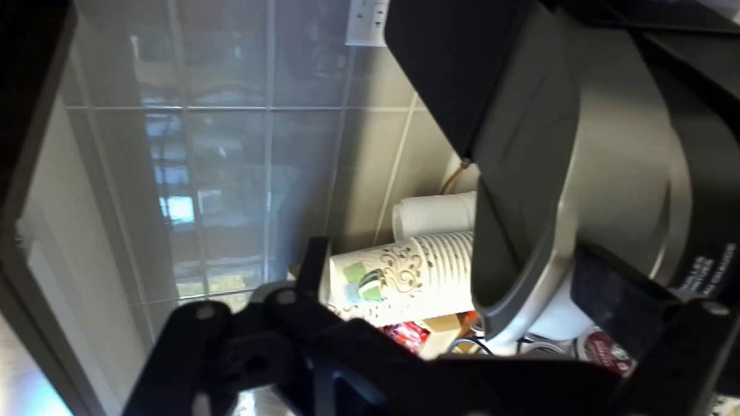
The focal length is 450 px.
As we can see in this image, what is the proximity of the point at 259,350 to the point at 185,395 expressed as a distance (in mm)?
32

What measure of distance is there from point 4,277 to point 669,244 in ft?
1.050

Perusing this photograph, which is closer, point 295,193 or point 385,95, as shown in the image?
point 385,95

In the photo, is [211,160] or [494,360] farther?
[211,160]

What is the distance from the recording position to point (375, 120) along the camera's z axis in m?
0.646

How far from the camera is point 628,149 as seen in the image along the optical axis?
17.1 centimetres

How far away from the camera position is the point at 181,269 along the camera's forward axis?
76.1 cm

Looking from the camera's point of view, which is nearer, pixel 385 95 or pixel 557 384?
pixel 557 384

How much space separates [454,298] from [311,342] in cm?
51.0

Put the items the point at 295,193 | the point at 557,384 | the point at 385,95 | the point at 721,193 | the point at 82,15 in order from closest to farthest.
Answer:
the point at 557,384 → the point at 721,193 → the point at 82,15 → the point at 385,95 → the point at 295,193

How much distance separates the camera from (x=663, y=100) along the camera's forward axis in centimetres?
18.1

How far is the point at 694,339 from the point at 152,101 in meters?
0.574

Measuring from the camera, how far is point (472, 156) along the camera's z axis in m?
0.299

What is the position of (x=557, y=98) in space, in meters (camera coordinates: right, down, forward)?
(0.091, -0.053, 0.221)

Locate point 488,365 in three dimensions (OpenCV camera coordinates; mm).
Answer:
(25, 33, 94)

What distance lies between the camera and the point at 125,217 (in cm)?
65.3

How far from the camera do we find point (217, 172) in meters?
0.638

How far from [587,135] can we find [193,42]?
0.461 metres

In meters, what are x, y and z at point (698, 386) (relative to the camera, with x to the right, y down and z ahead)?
(0.057, 0.031, 0.080)

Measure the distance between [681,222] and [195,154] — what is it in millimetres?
567

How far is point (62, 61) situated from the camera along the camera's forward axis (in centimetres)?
38.4

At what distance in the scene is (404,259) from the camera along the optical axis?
1.815ft

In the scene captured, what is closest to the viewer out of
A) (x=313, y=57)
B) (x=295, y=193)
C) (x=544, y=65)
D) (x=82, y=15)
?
(x=544, y=65)
